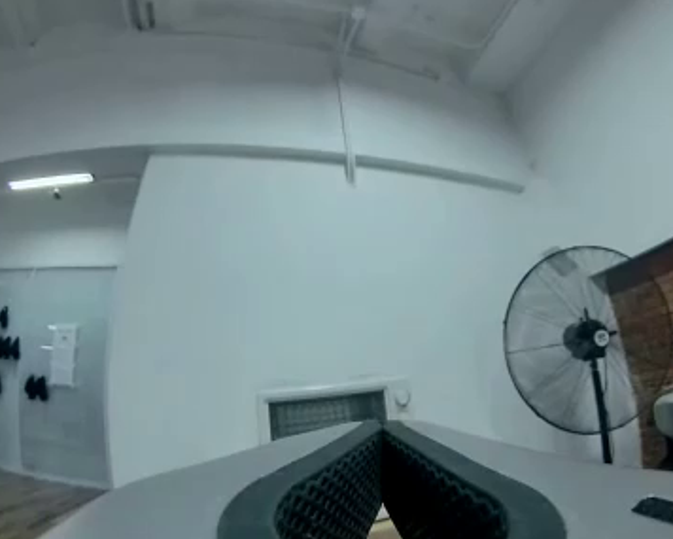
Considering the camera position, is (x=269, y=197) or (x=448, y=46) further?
(x=448, y=46)

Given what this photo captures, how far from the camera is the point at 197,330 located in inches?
41.87

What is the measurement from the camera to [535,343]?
3.176 feet

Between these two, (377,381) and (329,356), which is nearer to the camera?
(377,381)

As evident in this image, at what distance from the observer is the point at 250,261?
3.924 ft

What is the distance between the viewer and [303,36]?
1.697 metres

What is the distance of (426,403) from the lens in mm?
1105

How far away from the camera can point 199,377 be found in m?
1.005

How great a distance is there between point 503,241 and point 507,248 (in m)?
0.050

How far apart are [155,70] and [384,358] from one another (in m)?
2.064

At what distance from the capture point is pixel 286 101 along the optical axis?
4.883 ft

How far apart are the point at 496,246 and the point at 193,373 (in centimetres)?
161.9

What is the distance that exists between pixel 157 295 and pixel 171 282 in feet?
0.246

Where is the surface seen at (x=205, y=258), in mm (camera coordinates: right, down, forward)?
(-553, -50, 1166)

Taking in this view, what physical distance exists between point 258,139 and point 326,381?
1179mm

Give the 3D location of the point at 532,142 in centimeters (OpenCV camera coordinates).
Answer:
(138.7, -94.1, 168.9)

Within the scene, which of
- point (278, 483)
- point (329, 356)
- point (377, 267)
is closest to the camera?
point (278, 483)

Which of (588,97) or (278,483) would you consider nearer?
(278,483)

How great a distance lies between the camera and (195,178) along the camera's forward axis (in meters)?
1.282

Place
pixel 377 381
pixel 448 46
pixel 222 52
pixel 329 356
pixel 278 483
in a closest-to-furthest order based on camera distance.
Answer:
pixel 278 483
pixel 377 381
pixel 329 356
pixel 222 52
pixel 448 46

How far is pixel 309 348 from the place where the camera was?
111.6 cm

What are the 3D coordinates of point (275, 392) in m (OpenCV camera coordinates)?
(-0.162, 0.314, 0.697)

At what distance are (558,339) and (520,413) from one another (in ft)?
1.537
